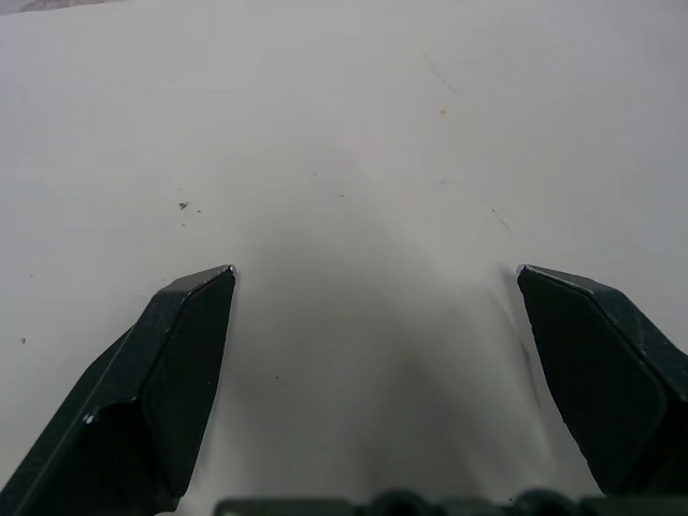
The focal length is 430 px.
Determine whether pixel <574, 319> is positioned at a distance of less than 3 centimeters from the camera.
no
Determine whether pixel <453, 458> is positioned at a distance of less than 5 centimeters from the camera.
no
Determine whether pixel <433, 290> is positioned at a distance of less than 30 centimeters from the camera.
yes
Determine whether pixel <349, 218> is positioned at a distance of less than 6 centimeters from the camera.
no
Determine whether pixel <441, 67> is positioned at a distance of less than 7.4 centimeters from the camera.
no
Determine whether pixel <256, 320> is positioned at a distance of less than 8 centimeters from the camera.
no
